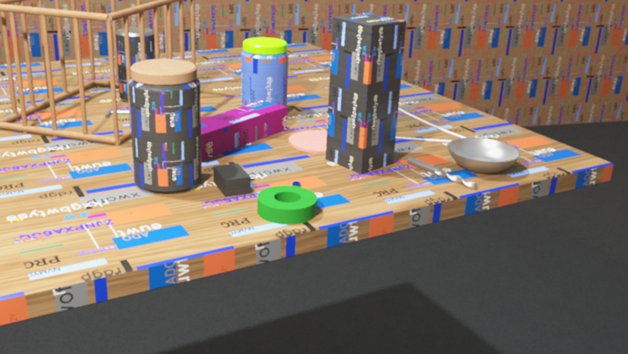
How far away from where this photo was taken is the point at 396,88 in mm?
952

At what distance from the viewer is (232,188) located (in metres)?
0.868

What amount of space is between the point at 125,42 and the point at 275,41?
0.852ft

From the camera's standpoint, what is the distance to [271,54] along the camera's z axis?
3.712ft

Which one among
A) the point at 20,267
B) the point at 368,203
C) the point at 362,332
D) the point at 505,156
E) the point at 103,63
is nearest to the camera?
the point at 20,267

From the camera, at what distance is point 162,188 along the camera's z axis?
0.859 metres

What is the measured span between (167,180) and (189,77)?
129mm

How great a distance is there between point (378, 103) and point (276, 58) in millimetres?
264

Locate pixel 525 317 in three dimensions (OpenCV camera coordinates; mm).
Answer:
(682, 454, 2248)

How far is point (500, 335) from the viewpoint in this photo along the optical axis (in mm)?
2150

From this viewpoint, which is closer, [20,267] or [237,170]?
[20,267]

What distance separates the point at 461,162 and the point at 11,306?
60.0 cm

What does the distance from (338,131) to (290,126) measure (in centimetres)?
18.3

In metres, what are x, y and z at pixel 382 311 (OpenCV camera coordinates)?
(0.220, 0.433, 2.247)

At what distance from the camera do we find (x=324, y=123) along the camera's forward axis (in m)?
1.160

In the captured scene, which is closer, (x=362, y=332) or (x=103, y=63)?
(x=103, y=63)

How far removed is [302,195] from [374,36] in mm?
228

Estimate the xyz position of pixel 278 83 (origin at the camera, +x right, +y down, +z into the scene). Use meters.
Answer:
(-0.059, -0.155, 1.152)

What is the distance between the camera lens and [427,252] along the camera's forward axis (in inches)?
103.77

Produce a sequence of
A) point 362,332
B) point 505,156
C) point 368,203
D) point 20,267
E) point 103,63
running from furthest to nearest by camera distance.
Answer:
point 362,332, point 103,63, point 505,156, point 368,203, point 20,267

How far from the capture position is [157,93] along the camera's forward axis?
2.670 ft

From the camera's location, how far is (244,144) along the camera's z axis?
1.045m

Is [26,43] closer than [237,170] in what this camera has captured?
No
